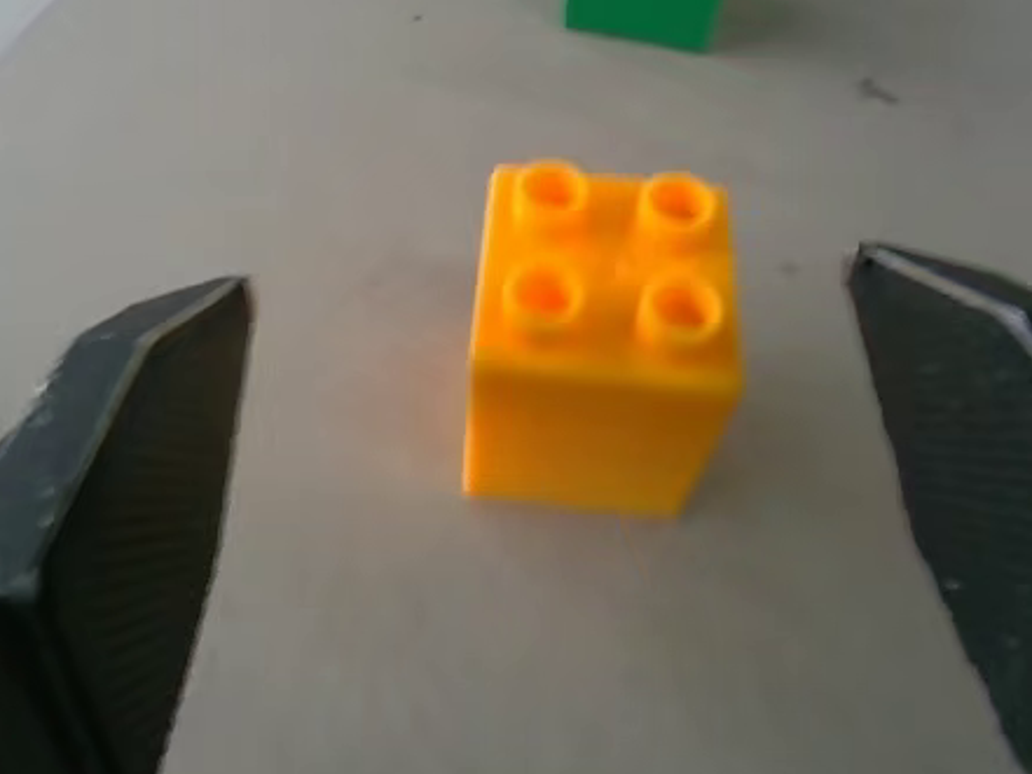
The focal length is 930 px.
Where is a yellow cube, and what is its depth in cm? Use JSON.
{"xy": [604, 335], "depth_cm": 10.7}
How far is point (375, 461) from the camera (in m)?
0.131
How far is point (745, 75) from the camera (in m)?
0.186
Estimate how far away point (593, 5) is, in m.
0.187
